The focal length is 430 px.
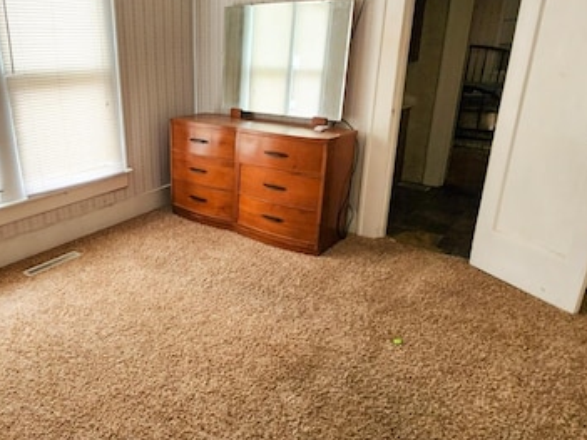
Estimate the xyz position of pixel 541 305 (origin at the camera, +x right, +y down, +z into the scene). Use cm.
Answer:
(121, 42, 257)

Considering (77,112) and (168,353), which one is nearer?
(168,353)

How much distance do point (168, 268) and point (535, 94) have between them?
2.18 metres

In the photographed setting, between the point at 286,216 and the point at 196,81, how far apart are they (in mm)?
1514

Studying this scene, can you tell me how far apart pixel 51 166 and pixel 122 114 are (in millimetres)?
671

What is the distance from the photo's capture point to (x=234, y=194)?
306cm

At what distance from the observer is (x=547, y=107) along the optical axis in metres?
2.45

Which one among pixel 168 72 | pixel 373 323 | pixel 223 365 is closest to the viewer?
pixel 223 365

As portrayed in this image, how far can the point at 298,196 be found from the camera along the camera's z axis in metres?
2.81

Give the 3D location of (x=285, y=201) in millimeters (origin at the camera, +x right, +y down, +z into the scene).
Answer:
(-86, -127, 2866)

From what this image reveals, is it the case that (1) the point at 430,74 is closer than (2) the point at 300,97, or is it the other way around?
(2) the point at 300,97

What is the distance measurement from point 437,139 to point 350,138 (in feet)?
5.68

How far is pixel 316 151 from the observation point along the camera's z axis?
2.68m

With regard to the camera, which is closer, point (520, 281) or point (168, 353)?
point (168, 353)

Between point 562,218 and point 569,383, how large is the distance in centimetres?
83

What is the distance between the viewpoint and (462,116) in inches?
196

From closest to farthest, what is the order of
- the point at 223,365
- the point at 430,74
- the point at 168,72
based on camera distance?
the point at 223,365
the point at 168,72
the point at 430,74

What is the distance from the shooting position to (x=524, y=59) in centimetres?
248

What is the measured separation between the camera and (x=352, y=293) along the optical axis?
98.8 inches

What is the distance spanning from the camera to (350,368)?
194cm

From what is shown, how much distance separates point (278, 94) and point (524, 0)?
143cm

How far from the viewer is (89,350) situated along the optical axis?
1821 millimetres

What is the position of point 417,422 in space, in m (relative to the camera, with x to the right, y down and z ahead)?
(0.41, 0.72, 1.72)
